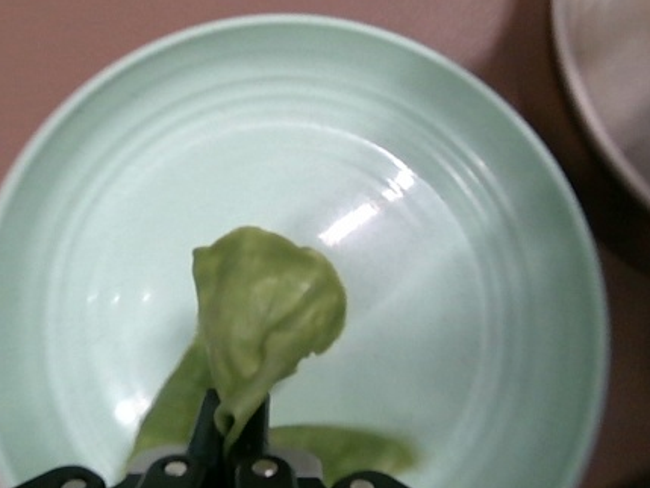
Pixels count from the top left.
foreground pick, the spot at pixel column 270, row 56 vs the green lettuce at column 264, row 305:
the green lettuce at column 264, row 305
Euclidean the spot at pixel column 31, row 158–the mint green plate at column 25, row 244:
1.1 inches
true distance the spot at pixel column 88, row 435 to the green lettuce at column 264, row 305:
2.8 inches
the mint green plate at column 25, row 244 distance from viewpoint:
7.1 inches
